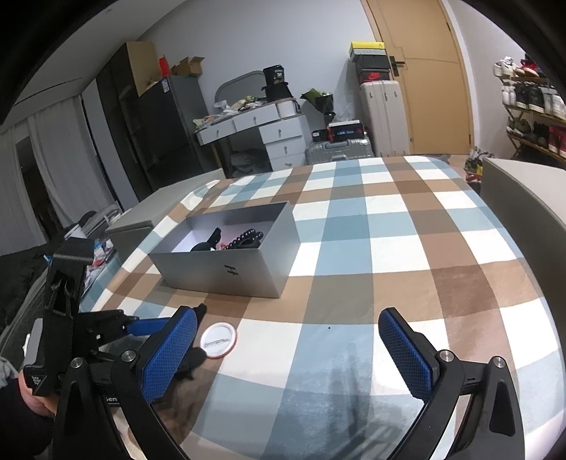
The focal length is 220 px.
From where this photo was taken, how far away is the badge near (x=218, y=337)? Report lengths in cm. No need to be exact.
19 cm.
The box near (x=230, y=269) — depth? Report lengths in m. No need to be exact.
0.21 m.
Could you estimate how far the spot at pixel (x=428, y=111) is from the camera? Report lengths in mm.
1477 mm.
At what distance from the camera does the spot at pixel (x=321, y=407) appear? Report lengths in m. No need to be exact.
0.12 m.
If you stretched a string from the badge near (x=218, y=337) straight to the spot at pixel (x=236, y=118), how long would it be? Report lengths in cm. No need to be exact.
182 cm.
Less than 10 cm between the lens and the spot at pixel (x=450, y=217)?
No.
